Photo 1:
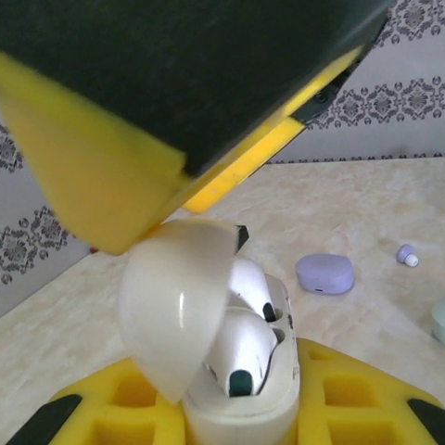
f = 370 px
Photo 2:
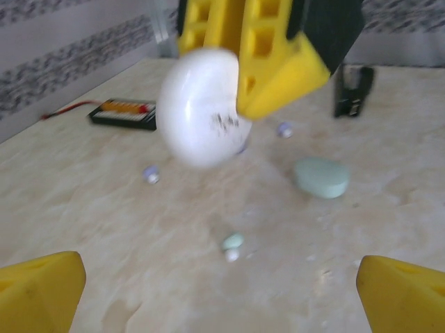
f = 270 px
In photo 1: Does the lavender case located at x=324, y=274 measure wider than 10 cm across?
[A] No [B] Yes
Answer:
[A] No
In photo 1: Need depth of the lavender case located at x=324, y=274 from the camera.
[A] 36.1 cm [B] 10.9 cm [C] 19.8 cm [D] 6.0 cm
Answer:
[A] 36.1 cm
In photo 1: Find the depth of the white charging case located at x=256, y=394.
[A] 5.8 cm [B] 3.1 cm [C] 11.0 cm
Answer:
[A] 5.8 cm
